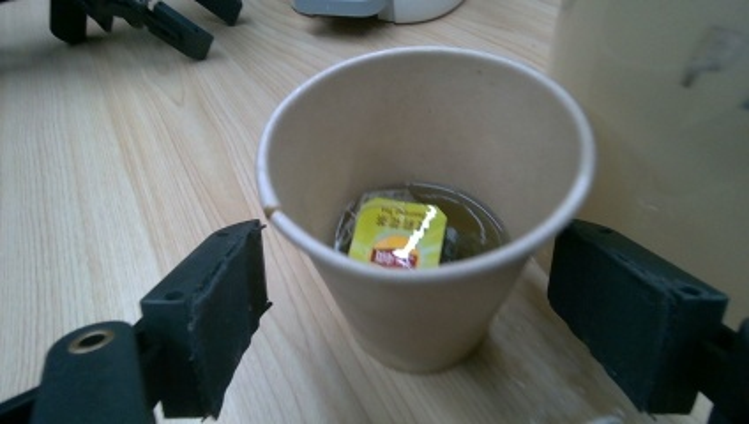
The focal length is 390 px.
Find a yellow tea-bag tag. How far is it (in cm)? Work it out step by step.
Position in the image: (398, 230)
Edge pixels: (355, 226), (442, 242)
Size in the image = sqrt((442 - 355)^2 + (242 - 226)^2) = 88 px
Physical size: about 2.8 cm
Distance = focal length * physical size / size in the image = 390 * 2.8 / 88 = 12.4 cm
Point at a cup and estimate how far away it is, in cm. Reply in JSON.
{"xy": [440, 115], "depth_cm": 11.9}
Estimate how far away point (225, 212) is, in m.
0.185
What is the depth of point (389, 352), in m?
0.116
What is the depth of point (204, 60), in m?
0.289
